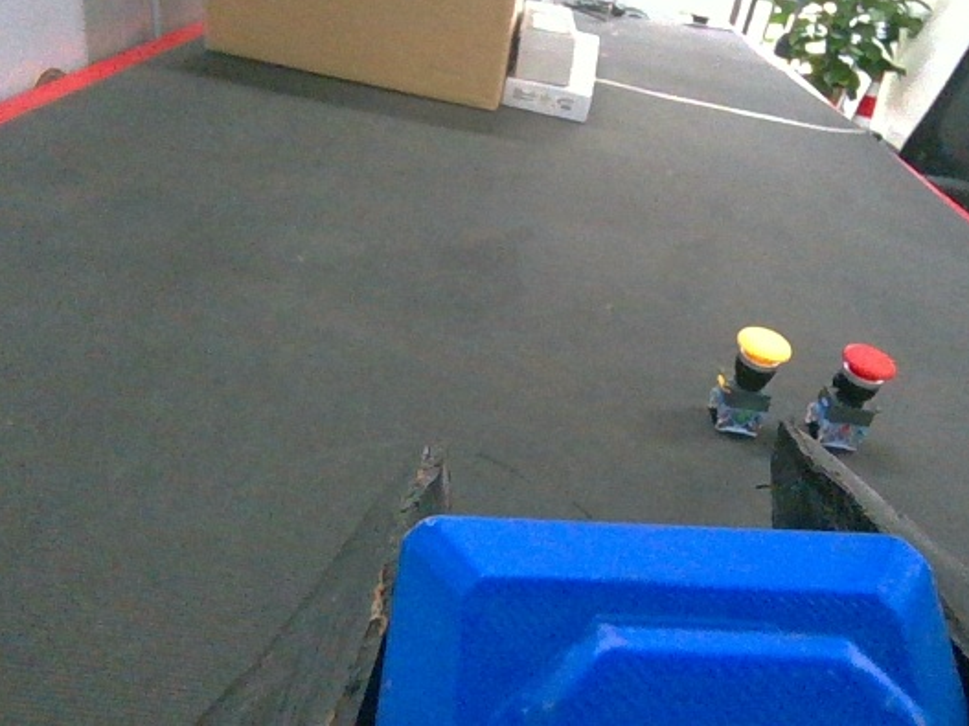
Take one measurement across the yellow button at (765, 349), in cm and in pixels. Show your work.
Real size: about 3.4 cm
Opposite edges: (745, 328), (780, 364)
Apparent size = sqrt((780 - 745)^2 + (364 - 328)^2) = 50 px
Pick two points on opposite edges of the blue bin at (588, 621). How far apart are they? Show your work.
Real size: about 4.8 cm
Opposite edges: (392, 621), (942, 621)
Apparent size = 942 - 392 = 550 px
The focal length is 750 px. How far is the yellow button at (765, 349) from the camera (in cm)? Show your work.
Distance = focal length * real size / apparent size = 750 * 3.4 / 50 = 51.0 cm
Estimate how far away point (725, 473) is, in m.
0.52
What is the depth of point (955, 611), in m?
0.07
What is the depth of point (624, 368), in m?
0.61
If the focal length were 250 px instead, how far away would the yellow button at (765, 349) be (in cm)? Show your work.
Distance = focal length * real size / apparent size = 250 * 3.4 / 50 = 17.0 cm
